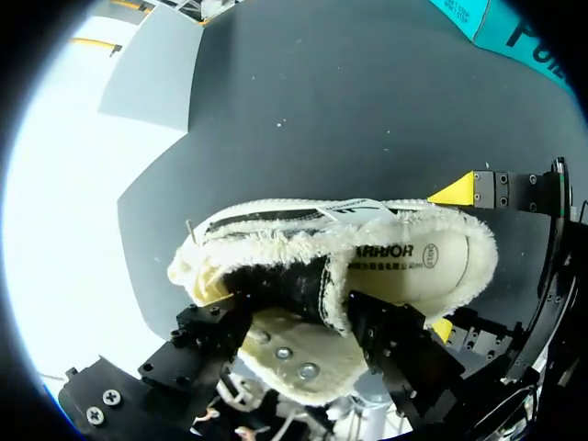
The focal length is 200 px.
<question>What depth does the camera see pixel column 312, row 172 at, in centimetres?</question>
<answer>15.9 centimetres</answer>
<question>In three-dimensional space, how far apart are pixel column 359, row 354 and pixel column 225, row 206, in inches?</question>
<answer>7.1 inches</answer>
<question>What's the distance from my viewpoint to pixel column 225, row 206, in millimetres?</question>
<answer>197 millimetres</answer>
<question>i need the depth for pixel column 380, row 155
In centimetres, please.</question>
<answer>13.6 centimetres</answer>
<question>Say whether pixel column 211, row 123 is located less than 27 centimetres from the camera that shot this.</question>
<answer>yes</answer>
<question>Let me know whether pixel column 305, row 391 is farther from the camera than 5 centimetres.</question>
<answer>yes</answer>
